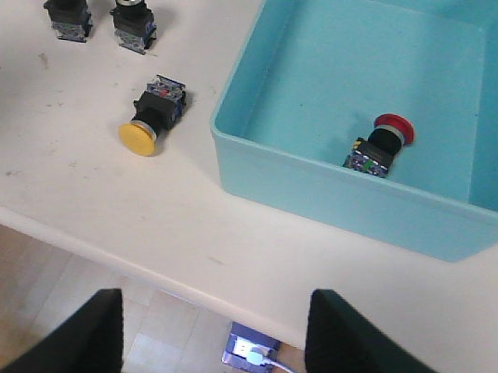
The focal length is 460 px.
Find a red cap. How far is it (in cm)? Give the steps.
Pixel: (396, 121)
Edges: (379, 116), (414, 136)
Size in the image = √((414 − 379)² + (136 − 116)²) = 40 px
Real size ≈ 3.7 cm
Distance from the camera = focal length × real size ÷ size in the image = 460 × 3.7 ÷ 40 = 42.5 cm
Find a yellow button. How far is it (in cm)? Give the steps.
Pixel: (137, 139)
Edges: (121, 126), (154, 152)
Size in the image = √((154 − 121)² + (152 − 126)²) = 42 px
Real size ≈ 3.8 cm
Distance from the camera = focal length × real size ÷ size in the image = 460 × 3.8 ÷ 42 = 41.6 cm
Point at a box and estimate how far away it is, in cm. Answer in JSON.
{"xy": [321, 67], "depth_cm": 49.2}
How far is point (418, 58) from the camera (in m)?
0.499
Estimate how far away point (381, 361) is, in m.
0.080
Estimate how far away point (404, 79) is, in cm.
48.7
